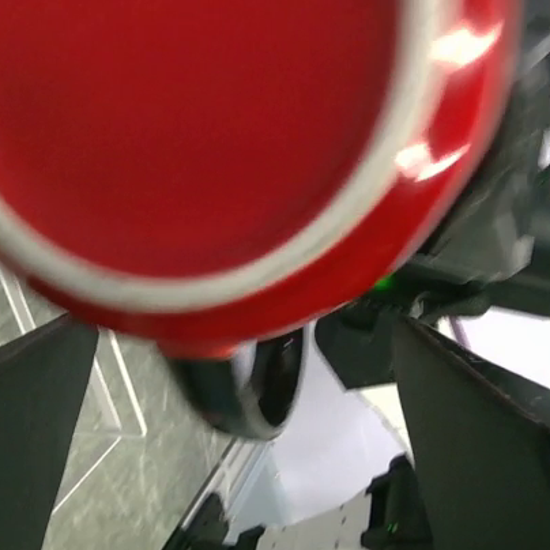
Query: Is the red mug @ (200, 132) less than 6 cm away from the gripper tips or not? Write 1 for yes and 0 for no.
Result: 0
